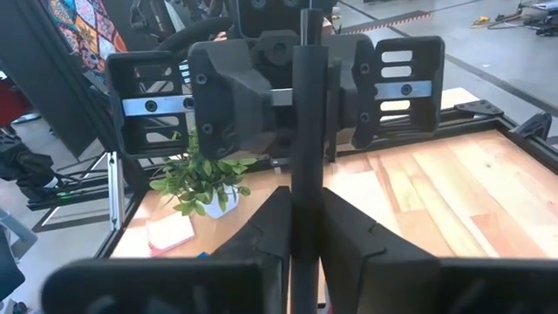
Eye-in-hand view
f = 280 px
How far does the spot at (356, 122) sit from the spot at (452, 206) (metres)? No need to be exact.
Best guess: 0.38 m.
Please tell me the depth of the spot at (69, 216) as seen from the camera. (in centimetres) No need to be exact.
203 cm.
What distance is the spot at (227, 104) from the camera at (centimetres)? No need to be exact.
Approximately 14 cm.
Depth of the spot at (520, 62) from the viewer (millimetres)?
About 2481 mm from the camera.
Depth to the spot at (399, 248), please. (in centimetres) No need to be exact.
It's about 6 cm away.
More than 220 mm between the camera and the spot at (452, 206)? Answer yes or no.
yes
